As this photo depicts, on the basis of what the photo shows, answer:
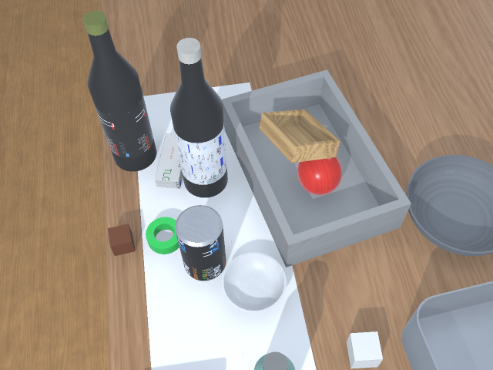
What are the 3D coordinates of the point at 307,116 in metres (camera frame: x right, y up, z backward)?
(0.103, 0.115, -0.920)

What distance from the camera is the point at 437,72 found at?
3.545 ft

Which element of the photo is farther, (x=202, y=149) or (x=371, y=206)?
(x=371, y=206)

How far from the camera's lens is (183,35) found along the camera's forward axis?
114.8 centimetres

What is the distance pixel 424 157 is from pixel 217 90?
404 millimetres

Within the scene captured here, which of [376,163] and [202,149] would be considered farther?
[376,163]

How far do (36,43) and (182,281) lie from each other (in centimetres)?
189.4

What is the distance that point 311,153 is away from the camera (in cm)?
84.5

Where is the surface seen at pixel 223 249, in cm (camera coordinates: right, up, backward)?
(-3.4, -9.3, -79.8)

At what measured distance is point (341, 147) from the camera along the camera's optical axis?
3.204ft

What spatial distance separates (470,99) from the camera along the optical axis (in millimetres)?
1042

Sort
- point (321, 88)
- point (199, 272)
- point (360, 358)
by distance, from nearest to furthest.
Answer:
point (360, 358), point (199, 272), point (321, 88)

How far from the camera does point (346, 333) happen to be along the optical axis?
0.796 m

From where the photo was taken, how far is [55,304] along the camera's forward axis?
1.722 m

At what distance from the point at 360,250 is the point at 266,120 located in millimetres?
257

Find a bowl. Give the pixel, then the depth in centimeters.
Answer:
(253, 282), 83.6 centimeters

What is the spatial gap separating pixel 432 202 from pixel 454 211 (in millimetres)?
37

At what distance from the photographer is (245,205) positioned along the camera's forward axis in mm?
916
